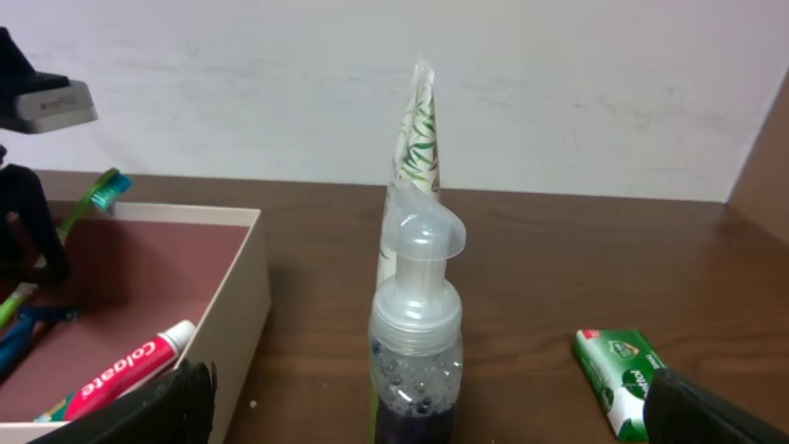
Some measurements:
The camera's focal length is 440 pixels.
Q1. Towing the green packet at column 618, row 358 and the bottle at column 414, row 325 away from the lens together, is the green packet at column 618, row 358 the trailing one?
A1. No.

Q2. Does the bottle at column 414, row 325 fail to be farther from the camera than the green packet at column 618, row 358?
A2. Yes.

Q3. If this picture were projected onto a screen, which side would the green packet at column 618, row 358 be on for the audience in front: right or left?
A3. Right.

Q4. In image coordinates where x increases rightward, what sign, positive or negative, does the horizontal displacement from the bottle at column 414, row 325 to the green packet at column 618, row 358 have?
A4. Positive.

